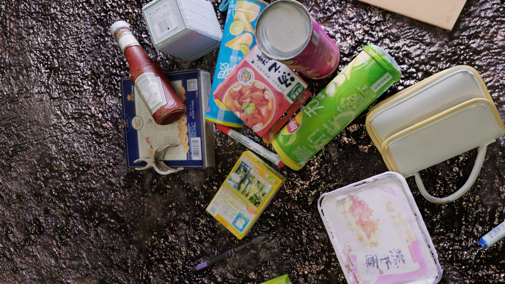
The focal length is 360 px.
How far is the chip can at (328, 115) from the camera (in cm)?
56.6
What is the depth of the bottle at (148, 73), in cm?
64.5
